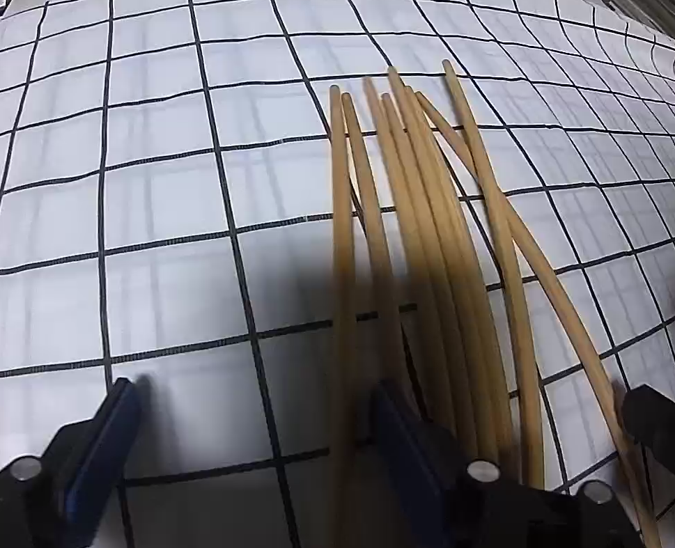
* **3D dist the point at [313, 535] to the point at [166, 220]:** 4.5 inches
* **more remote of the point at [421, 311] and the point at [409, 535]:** the point at [421, 311]
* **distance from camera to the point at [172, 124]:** 6.4 inches
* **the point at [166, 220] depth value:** 5.6 inches
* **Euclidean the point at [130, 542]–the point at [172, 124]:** 6.2 inches
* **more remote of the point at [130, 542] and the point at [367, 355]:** the point at [367, 355]
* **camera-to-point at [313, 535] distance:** 4.2 inches
